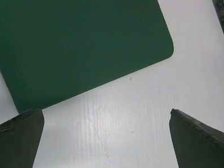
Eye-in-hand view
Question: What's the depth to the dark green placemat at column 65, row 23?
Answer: 0.25 meters

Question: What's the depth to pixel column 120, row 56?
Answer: 0.28 meters

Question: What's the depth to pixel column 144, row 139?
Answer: 0.28 meters

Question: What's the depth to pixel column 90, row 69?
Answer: 0.26 meters

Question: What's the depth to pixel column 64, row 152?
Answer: 0.24 meters

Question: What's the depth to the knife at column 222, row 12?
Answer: 0.35 meters

